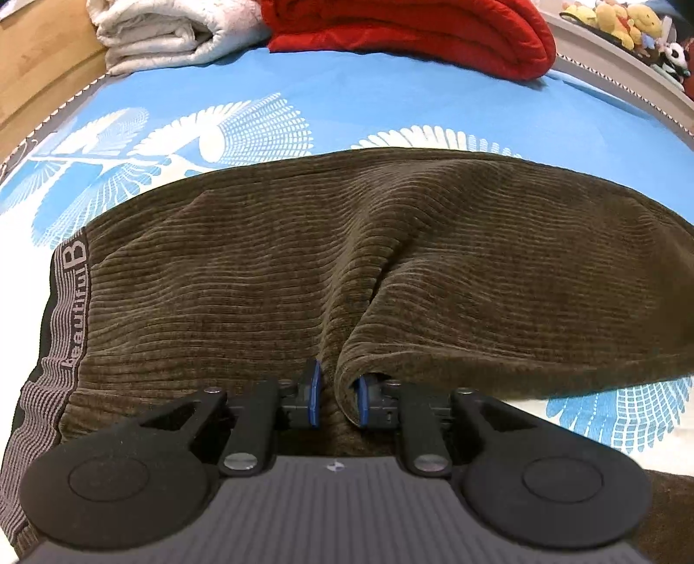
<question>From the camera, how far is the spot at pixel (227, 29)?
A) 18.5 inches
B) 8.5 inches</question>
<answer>A</answer>
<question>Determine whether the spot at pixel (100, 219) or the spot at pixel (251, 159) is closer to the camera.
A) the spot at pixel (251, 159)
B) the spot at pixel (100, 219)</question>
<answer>B</answer>
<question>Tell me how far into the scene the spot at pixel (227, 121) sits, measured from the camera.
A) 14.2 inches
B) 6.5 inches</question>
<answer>A</answer>
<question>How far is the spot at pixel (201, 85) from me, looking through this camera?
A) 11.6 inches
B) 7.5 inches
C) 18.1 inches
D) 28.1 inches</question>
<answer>C</answer>
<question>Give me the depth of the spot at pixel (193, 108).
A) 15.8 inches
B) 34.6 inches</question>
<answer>A</answer>
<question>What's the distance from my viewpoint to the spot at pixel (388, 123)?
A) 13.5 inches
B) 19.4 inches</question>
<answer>A</answer>
